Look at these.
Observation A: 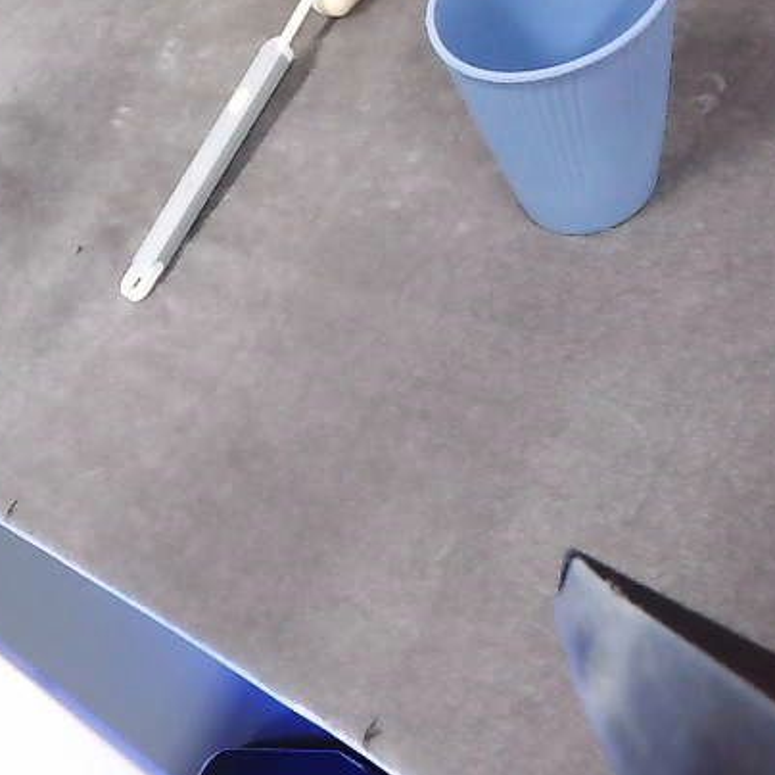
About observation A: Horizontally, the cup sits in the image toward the right.
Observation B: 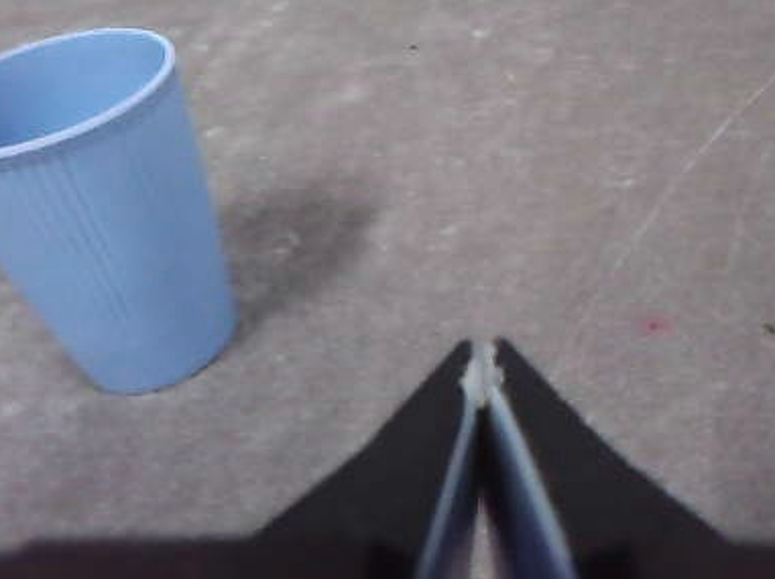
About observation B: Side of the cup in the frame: left.
